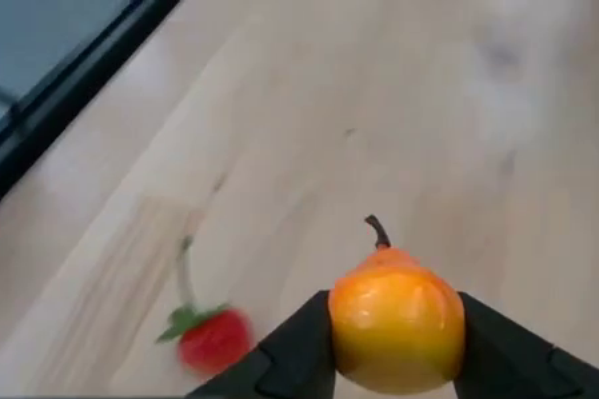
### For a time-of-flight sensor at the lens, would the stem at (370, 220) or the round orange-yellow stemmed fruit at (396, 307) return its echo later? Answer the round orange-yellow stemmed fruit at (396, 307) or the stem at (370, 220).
The stem

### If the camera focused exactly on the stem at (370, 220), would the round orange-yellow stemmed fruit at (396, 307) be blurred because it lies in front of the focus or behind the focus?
In front of the focus

